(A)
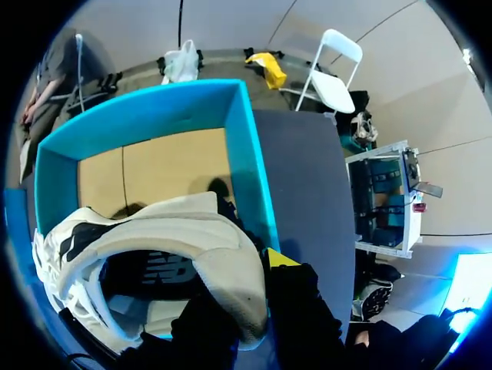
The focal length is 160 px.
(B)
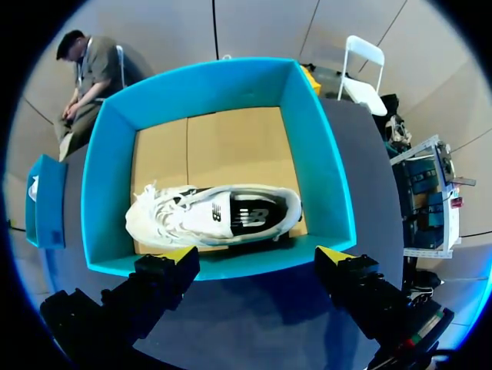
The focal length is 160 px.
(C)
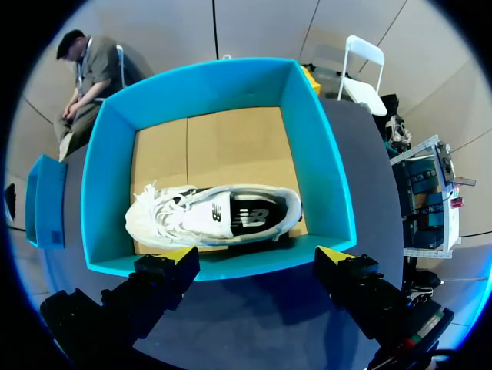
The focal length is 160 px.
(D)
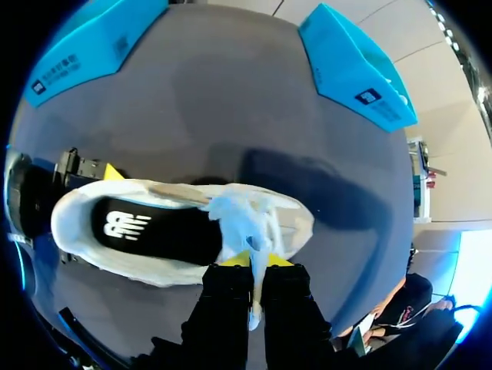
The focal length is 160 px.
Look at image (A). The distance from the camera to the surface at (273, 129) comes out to 33.8 centimeters.
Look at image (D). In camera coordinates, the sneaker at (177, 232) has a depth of 15.4 centimeters.
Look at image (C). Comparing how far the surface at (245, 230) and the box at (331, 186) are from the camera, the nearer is the box at (331, 186).
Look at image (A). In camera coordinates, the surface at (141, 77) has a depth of 88.4 centimeters.
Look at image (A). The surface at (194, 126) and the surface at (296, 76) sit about 169.7 centimeters from each other.
